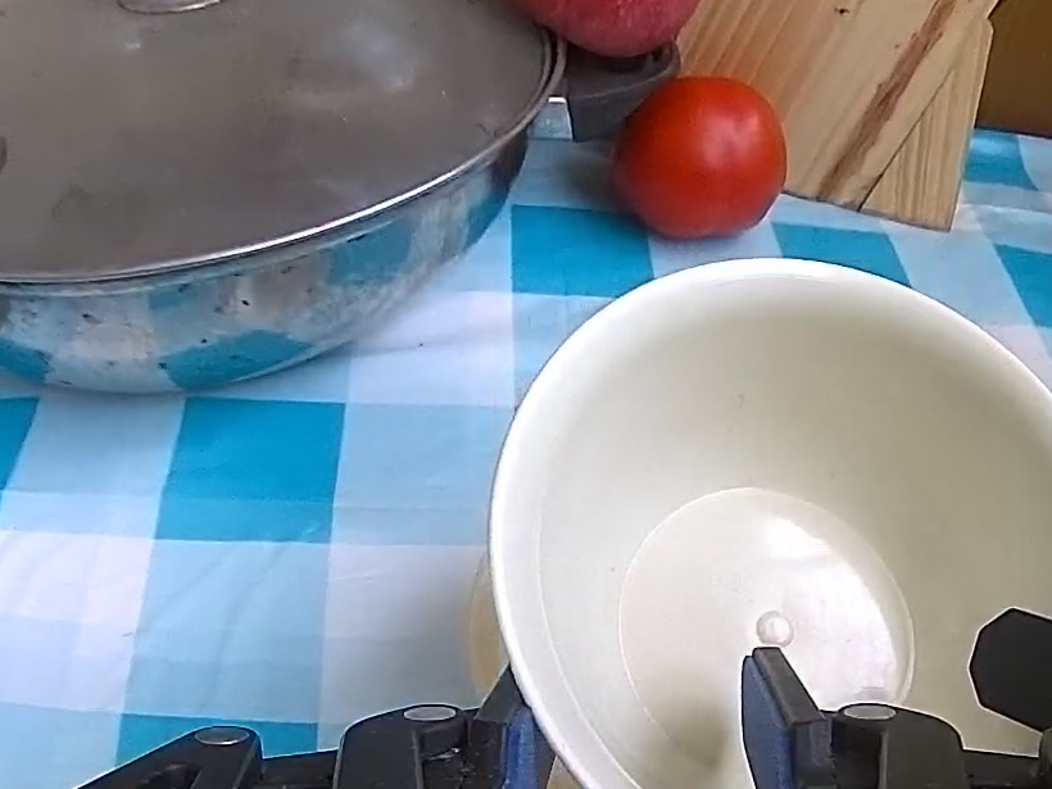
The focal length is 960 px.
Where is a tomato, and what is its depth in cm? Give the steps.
Pixel: (702, 150)
Edges: (615, 157), (785, 157)
Size in pixels = 785 - 615 = 170 px
True size ≈ 6.8 cm
Depth = focal length · true size / size in pixels = 960 · 6.8 / 170 = 38.4 cm
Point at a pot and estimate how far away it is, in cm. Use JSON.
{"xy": [182, 157], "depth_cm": 23.1}
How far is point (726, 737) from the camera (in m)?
0.160
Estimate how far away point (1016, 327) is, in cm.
39.2
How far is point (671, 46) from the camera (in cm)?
34.3
